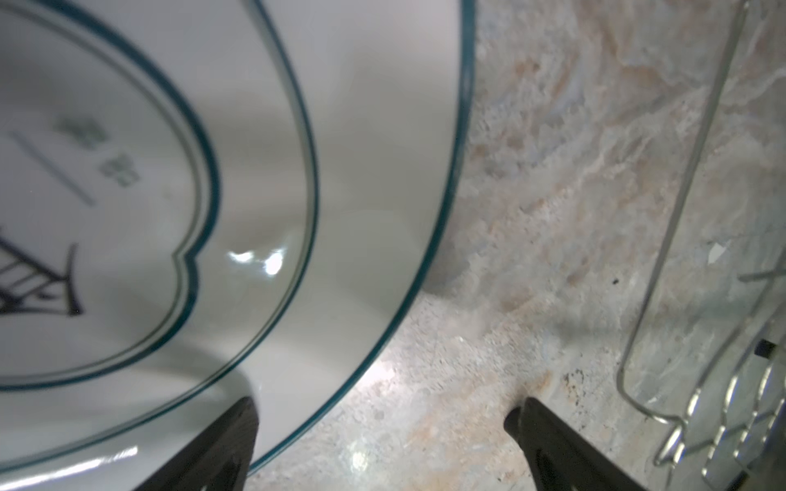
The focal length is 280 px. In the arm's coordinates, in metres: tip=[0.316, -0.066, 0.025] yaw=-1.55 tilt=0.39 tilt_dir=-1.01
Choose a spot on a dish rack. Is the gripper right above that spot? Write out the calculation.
Dish rack: at (708, 338)
Going straight down, the gripper lands at: (367, 370)
Offset right in the image ≈ 0.285 m
Offset up in the image ≈ -0.047 m (measured in the arm's xy plane; from this camera angle, the point appears above the landing spot)
Image right, in the arm's axes = (cos(yaw), sin(yaw)) = (cos(-1.55), sin(-1.55)) = (0.021, -1.000)
Image up, in the arm's axes = (-sin(yaw), cos(yaw)) = (1.000, 0.021)
Move = offset right × image right + offset up × image up = 0.285 × (0.021, -1.000) + (-0.047) × (1.000, 0.021) = (-0.041, -0.286) m
New position = tip + move = (0.316, -0.066) + (-0.041, -0.286) = (0.275, -0.352) m
Length of the move = √((-0.041)² + (-0.286)²) = 0.289 m
Lined up (within 0.02 m)? 0.289 ≥ 0.02, so no
